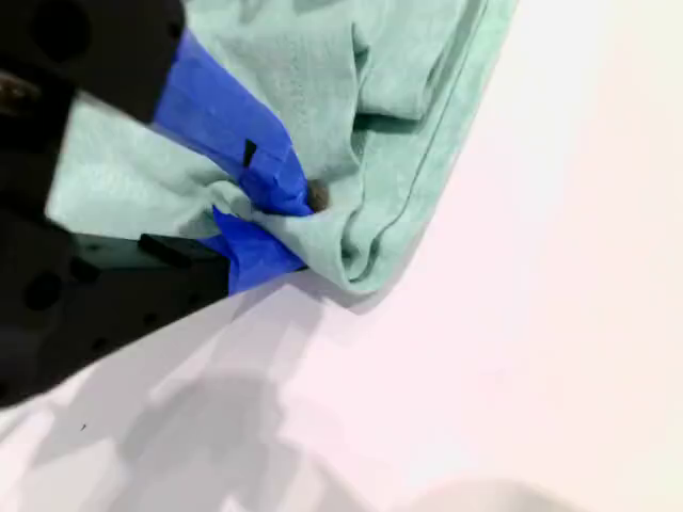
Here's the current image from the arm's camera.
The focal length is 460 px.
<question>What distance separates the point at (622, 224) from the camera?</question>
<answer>12.7 centimeters.</answer>
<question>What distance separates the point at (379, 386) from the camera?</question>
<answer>12.9 centimeters.</answer>
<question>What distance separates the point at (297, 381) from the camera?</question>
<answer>13.7 centimeters.</answer>
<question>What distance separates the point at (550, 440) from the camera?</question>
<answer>11.2 centimeters.</answer>
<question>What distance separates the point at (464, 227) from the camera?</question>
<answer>13.9 centimeters.</answer>
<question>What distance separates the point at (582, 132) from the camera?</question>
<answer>14.0 centimeters.</answer>
